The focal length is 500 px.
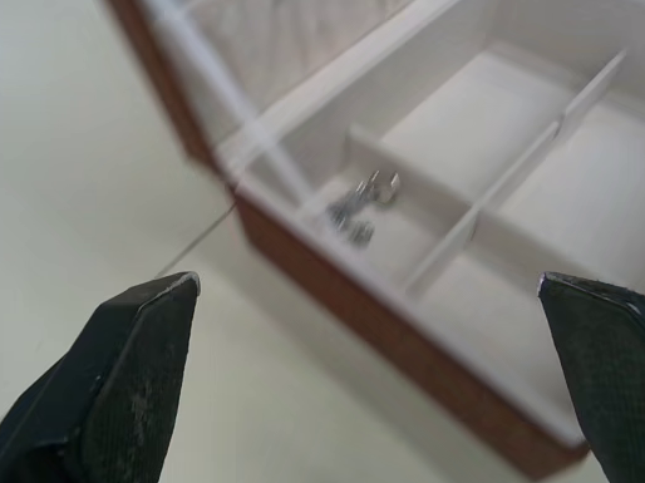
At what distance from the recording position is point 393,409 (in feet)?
0.712

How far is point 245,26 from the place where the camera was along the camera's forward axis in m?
0.213

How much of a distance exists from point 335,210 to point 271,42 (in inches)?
3.63

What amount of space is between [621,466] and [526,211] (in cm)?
20.2

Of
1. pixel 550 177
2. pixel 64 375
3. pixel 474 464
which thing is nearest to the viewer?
pixel 64 375

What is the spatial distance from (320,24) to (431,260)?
0.425ft

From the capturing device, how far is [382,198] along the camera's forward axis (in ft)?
0.912

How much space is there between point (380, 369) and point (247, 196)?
0.324 feet

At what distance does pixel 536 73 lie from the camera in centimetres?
32.0

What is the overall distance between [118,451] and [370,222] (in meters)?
0.209

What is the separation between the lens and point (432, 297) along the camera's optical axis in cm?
24.1

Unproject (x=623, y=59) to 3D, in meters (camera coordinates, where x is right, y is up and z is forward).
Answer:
(0.180, 0.109, 0.292)

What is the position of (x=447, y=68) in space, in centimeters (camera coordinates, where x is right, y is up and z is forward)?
(7.9, 11.0, 31.2)

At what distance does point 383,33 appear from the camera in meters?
0.280

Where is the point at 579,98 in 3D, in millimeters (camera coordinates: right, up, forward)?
(139, 78, 265)

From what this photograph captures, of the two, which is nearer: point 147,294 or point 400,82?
point 147,294

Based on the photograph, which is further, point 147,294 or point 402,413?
point 402,413

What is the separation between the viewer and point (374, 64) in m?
0.259

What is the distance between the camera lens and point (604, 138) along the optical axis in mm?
281

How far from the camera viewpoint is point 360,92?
0.861 ft

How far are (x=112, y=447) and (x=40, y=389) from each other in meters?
0.011

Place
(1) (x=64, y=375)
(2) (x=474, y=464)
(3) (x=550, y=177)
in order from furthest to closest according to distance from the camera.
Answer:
(3) (x=550, y=177), (2) (x=474, y=464), (1) (x=64, y=375)

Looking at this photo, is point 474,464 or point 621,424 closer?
point 621,424
